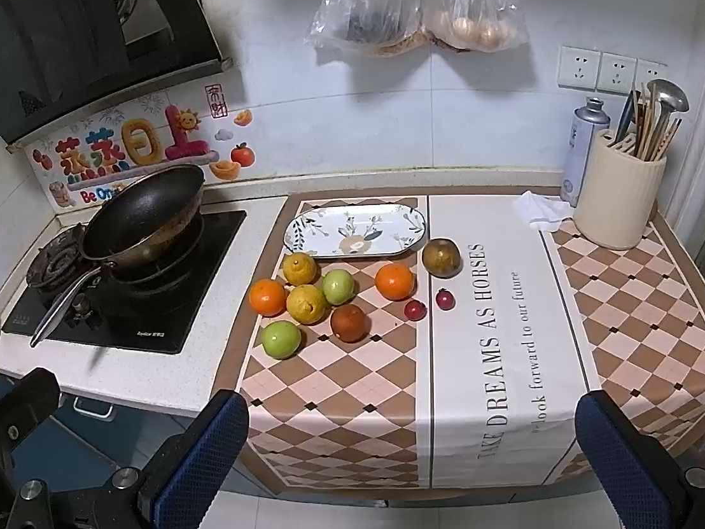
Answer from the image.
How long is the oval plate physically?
around 27.8 centimetres

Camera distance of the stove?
around 63.8 centimetres

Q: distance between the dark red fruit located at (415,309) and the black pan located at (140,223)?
around 65.8 centimetres

